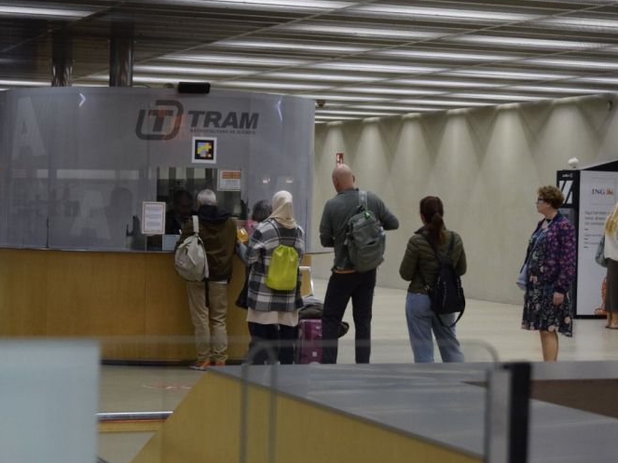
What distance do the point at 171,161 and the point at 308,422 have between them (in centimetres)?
751

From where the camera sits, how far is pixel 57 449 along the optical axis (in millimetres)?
3435

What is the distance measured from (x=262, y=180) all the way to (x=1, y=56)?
597 centimetres

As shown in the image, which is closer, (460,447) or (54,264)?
(460,447)

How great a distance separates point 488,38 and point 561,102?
21.7 feet

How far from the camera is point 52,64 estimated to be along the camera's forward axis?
15668 mm

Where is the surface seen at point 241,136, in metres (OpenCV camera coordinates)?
(-0.61, -0.86, 11.17)

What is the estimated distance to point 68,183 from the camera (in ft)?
36.9

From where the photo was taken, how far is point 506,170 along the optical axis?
20.4 metres

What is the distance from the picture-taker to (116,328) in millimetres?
11028

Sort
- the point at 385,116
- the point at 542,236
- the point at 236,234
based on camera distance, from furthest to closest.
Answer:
1. the point at 385,116
2. the point at 236,234
3. the point at 542,236

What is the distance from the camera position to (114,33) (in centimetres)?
1305

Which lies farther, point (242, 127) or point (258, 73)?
point (258, 73)

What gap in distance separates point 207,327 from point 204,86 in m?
2.18

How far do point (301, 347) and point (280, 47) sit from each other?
35.7ft

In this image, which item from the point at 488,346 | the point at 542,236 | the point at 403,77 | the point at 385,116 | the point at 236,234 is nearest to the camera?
the point at 488,346

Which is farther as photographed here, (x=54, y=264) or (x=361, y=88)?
(x=361, y=88)

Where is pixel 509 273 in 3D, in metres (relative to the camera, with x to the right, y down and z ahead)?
(3.31, 0.69, 20.30)

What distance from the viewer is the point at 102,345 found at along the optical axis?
3242mm

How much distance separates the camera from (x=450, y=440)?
11.1ft

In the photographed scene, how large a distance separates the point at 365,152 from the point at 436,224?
16.8 m

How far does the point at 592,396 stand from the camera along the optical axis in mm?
4062

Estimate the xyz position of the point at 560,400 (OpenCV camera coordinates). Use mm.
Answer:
(725, 486, 3537)
